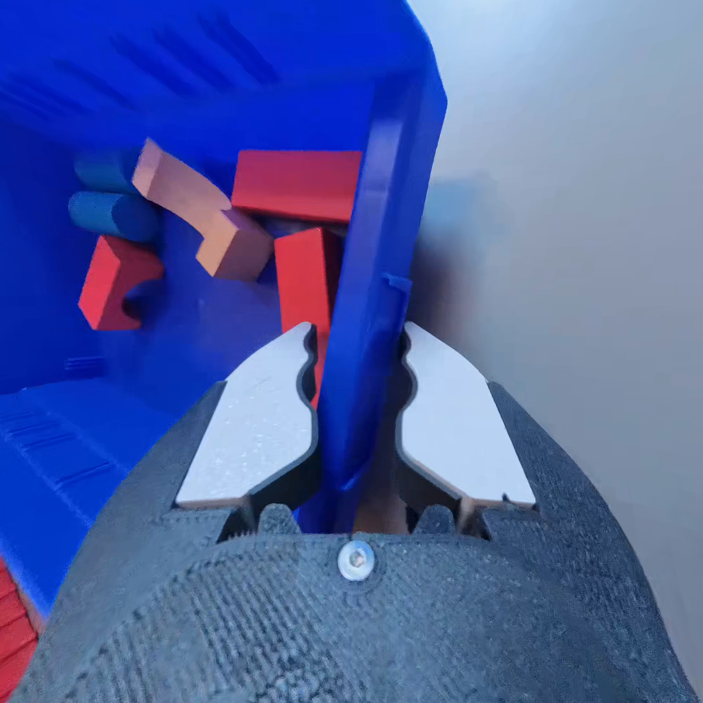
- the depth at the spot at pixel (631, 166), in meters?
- Around 0.102m
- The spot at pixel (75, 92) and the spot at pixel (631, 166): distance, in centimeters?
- Around 25.0cm
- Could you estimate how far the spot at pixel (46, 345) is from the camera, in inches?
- Around 10.1in
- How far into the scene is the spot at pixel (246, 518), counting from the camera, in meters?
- Around 0.065m
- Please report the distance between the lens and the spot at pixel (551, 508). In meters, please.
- Around 0.061m
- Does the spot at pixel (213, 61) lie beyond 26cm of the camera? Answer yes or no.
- No
